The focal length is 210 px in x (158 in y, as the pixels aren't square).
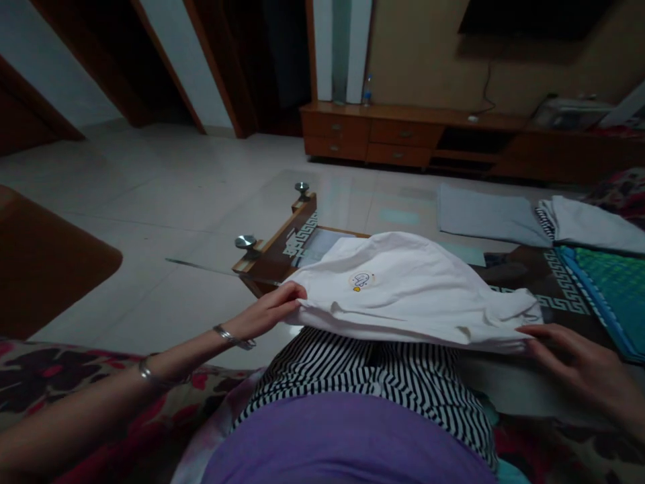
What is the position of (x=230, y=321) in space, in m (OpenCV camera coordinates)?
(-0.118, 0.137, 0.283)

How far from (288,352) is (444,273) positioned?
36.3cm

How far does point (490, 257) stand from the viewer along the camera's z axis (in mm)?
732

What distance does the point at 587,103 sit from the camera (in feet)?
3.79

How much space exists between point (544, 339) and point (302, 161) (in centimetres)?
219.6

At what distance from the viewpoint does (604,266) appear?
1.431ft

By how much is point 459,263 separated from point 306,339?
37.7 cm

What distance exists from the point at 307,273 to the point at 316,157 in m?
1.76

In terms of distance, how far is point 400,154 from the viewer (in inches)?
64.21

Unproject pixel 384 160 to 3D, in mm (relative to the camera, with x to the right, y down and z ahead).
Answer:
(507, -869, 1689)

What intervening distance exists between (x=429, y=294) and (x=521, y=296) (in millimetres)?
174

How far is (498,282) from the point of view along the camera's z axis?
714mm

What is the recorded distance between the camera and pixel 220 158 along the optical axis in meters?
2.19

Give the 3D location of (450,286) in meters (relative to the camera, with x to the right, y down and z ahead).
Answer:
(0.259, 0.119, 0.393)

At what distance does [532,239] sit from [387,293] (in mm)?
495

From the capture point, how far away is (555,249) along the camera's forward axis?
501 millimetres

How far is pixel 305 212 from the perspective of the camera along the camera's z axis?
84.1cm

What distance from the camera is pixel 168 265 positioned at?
1.10 metres
